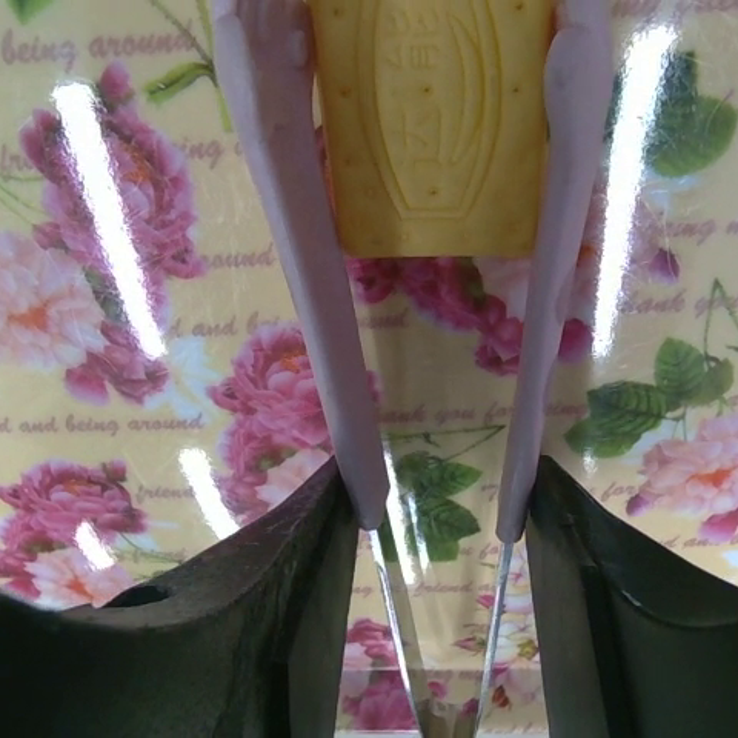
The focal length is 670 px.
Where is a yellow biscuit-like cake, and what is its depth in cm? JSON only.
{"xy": [434, 123], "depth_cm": 10.1}
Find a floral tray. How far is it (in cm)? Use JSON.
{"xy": [42, 309], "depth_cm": 13.3}
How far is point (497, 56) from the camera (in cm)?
9.6
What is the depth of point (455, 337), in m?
0.134
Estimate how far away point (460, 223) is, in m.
0.110
